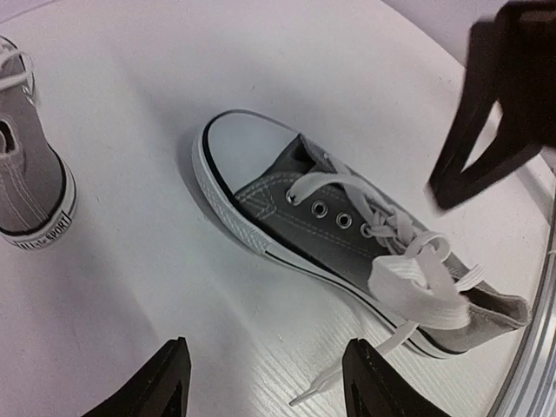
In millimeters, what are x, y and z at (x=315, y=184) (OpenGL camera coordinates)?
(24, 10, -154)

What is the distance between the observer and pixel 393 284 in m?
0.102

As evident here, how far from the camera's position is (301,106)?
27.0 centimetres

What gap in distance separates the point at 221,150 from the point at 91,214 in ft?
0.322

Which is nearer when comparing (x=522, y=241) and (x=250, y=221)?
(x=250, y=221)

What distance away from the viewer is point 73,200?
0.533 feet

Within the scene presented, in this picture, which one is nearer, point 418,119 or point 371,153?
point 371,153

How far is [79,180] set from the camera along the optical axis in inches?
7.15

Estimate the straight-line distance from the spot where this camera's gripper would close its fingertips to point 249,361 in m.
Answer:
0.077

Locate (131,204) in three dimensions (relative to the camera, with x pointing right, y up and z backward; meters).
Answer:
(-0.093, -0.001, -0.184)

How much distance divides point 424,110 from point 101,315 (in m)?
0.395

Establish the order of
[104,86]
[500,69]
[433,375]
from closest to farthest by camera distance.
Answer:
[500,69]
[433,375]
[104,86]

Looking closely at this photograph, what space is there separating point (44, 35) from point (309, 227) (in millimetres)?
376

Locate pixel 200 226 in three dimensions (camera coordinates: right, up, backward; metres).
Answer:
(-0.046, -0.015, -0.190)

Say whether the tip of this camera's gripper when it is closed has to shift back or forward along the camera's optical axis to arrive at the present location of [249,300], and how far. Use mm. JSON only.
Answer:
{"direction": "forward", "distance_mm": 82}

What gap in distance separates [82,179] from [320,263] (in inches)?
6.76

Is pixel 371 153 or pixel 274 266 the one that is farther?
pixel 371 153

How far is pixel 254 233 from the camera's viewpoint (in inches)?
6.65

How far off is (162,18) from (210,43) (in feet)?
0.272

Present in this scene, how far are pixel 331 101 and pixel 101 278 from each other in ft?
0.847

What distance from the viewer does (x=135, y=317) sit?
152 millimetres

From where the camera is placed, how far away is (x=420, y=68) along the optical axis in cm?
39.6

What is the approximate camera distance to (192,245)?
7.19 inches

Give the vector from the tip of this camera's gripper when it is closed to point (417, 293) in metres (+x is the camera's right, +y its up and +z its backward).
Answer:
(0.054, 0.018, -0.004)

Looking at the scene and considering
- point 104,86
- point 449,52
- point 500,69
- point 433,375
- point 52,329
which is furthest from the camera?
point 449,52

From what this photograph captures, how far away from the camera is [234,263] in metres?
0.184

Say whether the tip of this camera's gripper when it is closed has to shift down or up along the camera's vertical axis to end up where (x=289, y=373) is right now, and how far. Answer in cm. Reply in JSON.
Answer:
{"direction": "down", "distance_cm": 5.1}
